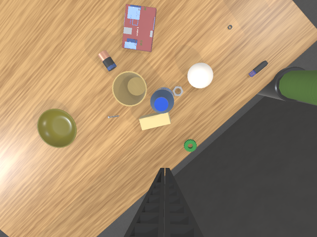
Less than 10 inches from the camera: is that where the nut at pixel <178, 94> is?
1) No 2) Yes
1)
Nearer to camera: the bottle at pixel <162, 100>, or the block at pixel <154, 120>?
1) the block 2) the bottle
2)
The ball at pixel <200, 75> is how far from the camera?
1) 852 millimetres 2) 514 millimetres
2)
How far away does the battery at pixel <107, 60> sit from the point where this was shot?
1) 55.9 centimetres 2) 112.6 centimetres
1)
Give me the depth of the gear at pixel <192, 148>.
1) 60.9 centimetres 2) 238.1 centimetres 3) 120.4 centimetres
1)
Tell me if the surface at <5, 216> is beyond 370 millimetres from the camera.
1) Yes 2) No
1)
